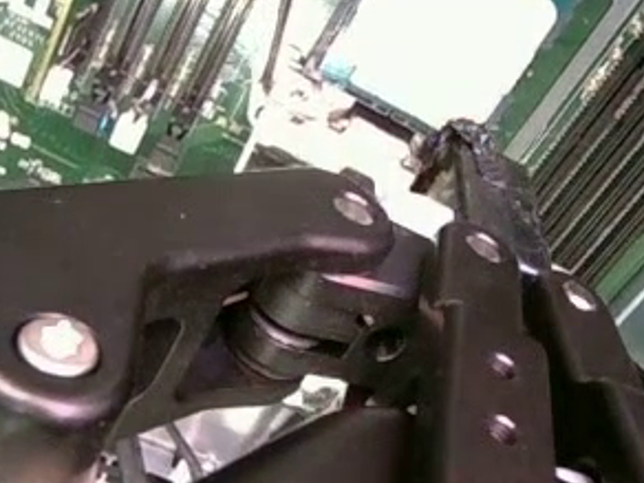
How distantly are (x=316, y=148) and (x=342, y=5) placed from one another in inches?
1.51

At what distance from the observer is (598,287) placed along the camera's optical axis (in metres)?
0.26

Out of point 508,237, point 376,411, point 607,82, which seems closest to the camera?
point 376,411

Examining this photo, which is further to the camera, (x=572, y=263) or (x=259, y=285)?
(x=572, y=263)

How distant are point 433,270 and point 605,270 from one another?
0.516 ft

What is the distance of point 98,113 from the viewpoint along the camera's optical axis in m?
0.23

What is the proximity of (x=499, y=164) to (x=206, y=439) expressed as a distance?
0.680ft

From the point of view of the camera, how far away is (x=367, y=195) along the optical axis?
123 mm

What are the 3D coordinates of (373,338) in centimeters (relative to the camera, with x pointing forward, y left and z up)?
(11.7, -0.7, -1.3)

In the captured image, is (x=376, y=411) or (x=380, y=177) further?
(x=380, y=177)

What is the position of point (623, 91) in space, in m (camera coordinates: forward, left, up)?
(0.224, -0.079, 0.040)

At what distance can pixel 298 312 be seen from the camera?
0.11 meters

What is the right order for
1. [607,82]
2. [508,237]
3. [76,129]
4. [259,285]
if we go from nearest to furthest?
1. [259,285]
2. [508,237]
3. [607,82]
4. [76,129]

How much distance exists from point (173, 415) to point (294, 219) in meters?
0.03

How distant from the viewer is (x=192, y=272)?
95 mm

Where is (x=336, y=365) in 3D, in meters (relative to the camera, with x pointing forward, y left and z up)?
(0.118, -0.002, -0.017)

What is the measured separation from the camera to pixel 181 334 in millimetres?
105

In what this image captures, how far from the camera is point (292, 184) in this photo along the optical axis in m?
0.12

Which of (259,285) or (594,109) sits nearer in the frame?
(259,285)

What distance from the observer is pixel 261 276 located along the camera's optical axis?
4.17 inches

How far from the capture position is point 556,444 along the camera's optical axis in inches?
4.26

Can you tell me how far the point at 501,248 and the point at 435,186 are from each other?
42 mm

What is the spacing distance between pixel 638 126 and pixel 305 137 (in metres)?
0.09
